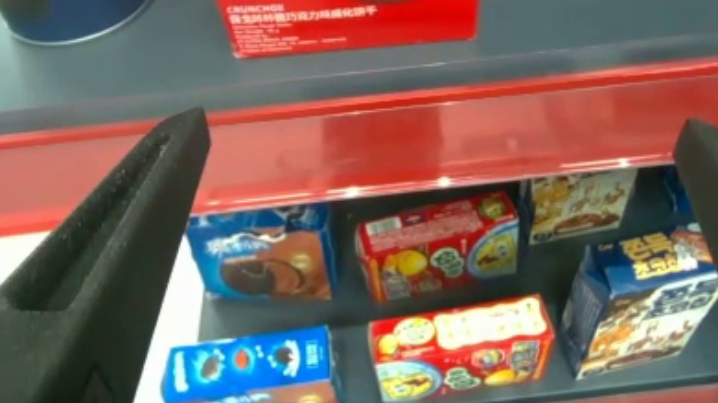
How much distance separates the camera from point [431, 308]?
approximately 587 millimetres

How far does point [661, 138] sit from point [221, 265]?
approximately 445 millimetres

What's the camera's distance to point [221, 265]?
approximately 585 millimetres

